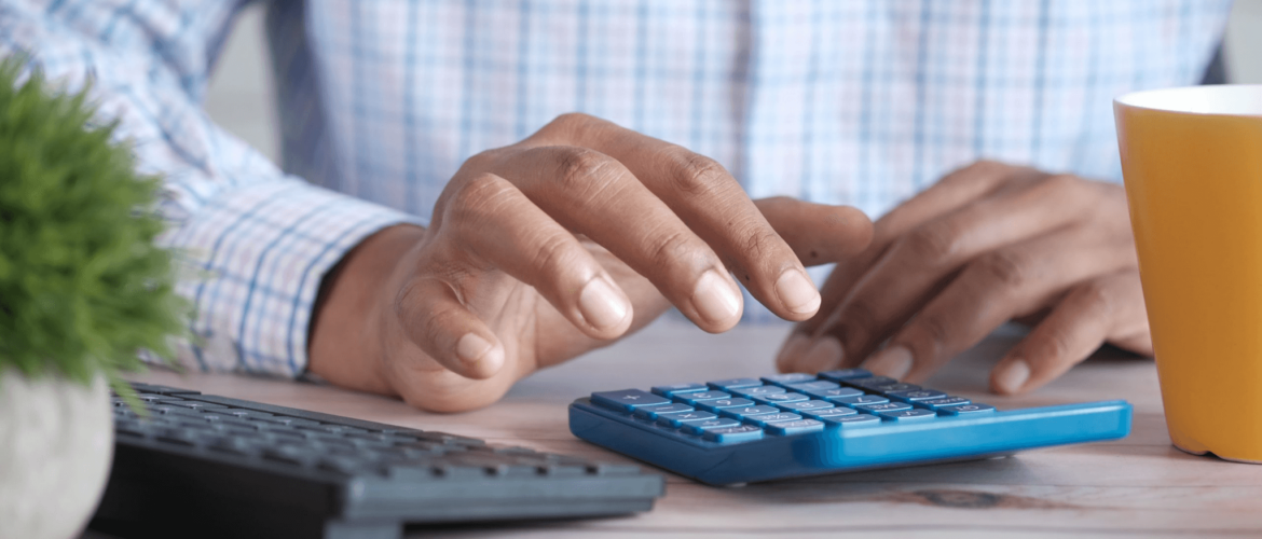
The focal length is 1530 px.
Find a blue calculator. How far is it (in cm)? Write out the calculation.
Pixel: (823, 426)
Opposite edges: (570, 426), (1129, 426)
Apparent span = 1129 - 570 = 559 px
True span ≈ 14.5 cm
Distance = focal length * true span / apparent span = 1530 * 14.5 / 559 = 39.7 cm
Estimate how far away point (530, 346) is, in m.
0.537
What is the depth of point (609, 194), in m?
0.440
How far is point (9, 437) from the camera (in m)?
0.303
